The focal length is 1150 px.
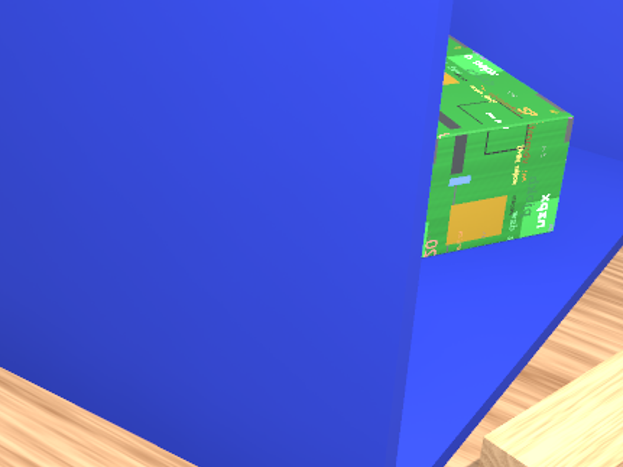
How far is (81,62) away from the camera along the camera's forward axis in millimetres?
353

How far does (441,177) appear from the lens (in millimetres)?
496

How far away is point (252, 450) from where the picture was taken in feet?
1.254

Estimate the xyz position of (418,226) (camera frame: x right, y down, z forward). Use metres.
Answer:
(0.029, -0.002, 0.313)

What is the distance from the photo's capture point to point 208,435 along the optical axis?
39.1cm

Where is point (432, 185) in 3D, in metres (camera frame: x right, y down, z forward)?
(0.052, -0.021, 0.496)

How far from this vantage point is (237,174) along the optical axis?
336 millimetres

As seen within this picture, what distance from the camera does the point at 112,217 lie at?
0.374 metres

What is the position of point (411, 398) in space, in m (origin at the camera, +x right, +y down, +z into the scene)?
(0.037, 0.061, 0.428)

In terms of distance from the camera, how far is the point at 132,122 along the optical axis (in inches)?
13.83

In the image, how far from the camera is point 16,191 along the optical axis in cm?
39.5

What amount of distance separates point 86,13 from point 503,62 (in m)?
0.334

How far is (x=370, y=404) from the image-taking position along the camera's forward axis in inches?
13.57
